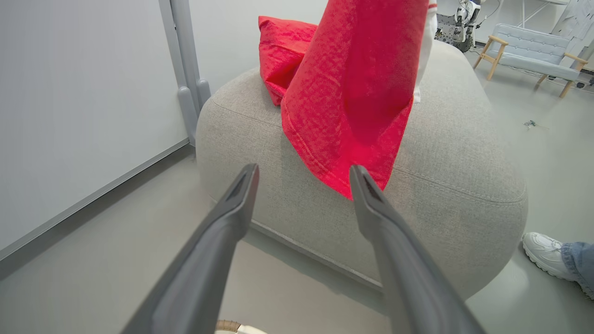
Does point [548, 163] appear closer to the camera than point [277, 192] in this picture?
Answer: No.
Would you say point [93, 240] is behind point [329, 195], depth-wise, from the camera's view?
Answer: Yes.
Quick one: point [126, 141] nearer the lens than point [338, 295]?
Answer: No.
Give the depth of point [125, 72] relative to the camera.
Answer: 0.482 m.
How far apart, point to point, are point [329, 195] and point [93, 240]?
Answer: 0.562 m.
